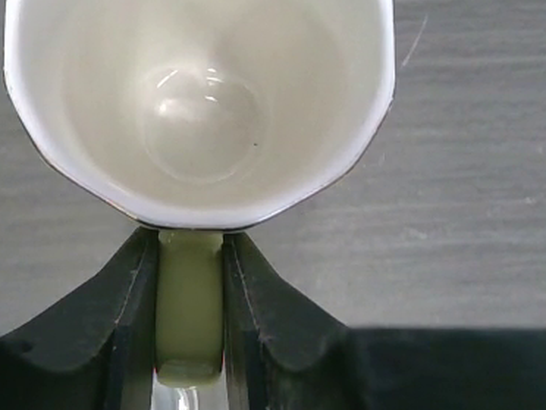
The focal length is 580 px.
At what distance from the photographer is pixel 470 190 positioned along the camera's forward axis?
0.30 meters

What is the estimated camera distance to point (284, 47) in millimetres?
145

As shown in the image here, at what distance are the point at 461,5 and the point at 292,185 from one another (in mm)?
221

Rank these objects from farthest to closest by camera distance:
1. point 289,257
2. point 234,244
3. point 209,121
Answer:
point 289,257 → point 209,121 → point 234,244

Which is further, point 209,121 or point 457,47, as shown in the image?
point 457,47

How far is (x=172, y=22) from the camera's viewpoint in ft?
0.48

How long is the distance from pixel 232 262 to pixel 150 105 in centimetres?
5.9

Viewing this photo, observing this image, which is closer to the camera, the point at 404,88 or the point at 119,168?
the point at 119,168

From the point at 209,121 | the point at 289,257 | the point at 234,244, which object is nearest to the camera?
the point at 234,244

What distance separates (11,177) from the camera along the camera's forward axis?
0.869ft

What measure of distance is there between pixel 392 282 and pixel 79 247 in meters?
0.15

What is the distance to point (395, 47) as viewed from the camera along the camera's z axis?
0.962 ft

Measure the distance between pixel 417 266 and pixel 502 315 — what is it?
4.9 centimetres

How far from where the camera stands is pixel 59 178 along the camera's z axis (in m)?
0.27

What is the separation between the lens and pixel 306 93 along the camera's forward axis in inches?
5.62

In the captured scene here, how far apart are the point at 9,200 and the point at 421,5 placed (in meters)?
0.23

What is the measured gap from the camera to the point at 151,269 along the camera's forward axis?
112 millimetres

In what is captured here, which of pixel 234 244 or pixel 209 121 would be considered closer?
pixel 234 244

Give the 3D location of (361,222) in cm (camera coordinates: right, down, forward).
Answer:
(4.3, 0.8, 29.2)

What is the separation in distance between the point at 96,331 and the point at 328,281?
21.8 centimetres

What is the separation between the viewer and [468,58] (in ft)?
0.98

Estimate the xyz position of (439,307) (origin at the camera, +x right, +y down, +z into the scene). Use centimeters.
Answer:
(8.1, 5.0, 29.9)

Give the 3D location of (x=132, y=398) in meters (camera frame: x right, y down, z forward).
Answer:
(-0.019, 0.026, 0.077)
